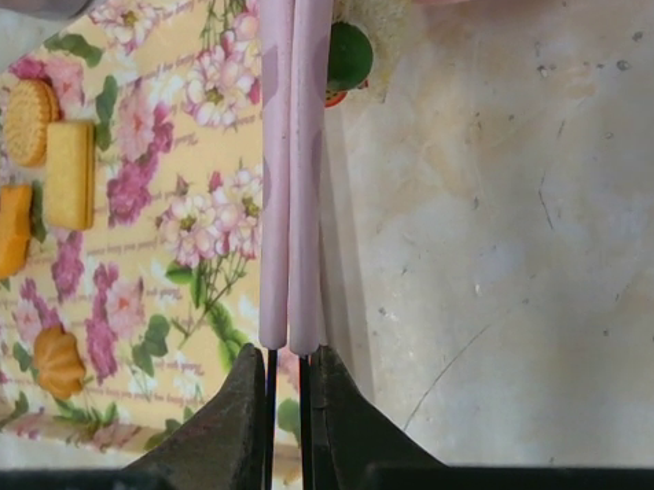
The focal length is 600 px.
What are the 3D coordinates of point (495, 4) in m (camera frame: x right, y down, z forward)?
(0.051, -0.072, 0.183)

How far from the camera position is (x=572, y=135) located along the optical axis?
17.1 centimetres

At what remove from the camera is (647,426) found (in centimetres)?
16.1

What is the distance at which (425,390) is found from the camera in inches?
7.95

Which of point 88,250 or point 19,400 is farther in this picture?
point 19,400

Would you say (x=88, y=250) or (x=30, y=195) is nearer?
(x=88, y=250)

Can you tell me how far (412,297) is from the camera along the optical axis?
0.203 metres

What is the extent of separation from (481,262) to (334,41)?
88 mm

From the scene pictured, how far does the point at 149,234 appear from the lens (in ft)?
0.922

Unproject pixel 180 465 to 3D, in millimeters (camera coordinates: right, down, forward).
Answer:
(-18, 27, 71)

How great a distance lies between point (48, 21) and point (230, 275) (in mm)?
201

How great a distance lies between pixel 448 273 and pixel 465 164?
0.036 m

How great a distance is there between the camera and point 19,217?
1.116 feet

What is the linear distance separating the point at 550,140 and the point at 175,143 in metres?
0.163

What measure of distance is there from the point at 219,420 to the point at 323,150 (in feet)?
0.481

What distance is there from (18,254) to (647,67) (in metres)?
0.330

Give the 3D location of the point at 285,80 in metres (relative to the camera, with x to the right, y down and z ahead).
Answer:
(-0.008, -0.030, 0.108)

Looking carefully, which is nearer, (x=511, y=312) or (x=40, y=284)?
(x=511, y=312)

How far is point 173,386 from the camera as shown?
27.9cm

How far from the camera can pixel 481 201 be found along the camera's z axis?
0.615 feet

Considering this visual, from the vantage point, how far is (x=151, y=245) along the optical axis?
0.281 metres

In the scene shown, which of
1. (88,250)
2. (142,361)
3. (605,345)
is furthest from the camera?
(88,250)

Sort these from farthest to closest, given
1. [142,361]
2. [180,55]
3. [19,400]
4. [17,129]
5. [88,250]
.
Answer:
[19,400] > [17,129] > [88,250] > [142,361] > [180,55]
